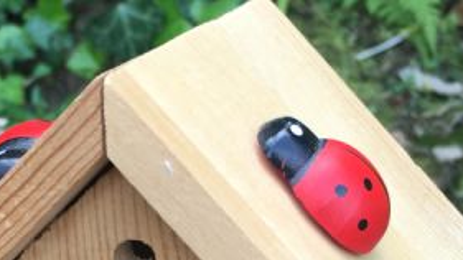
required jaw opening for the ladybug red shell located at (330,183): 2.0 centimeters
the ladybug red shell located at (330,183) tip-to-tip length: 4.1 centimeters
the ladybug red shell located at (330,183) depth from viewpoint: 49.1 centimeters
